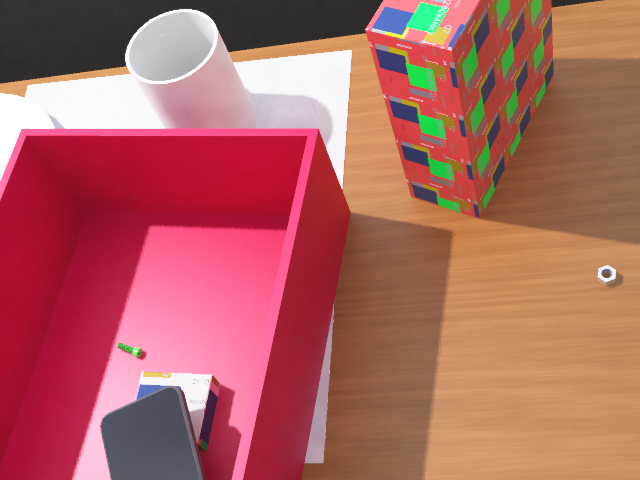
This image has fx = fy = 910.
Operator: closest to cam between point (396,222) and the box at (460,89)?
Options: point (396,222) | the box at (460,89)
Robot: the box at (460,89)
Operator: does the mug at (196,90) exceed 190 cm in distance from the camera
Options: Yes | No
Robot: No
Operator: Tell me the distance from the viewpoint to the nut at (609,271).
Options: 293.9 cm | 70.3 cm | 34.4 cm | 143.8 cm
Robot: 70.3 cm
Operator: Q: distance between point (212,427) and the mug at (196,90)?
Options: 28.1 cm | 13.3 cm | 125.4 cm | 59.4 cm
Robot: 28.1 cm
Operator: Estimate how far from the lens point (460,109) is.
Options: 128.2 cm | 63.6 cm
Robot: 63.6 cm
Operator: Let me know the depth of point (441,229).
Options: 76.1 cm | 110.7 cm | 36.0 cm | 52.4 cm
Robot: 76.1 cm
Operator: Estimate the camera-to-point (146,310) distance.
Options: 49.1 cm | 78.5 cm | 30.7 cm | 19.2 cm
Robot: 78.5 cm
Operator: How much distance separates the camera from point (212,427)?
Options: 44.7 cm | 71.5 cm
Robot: 71.5 cm
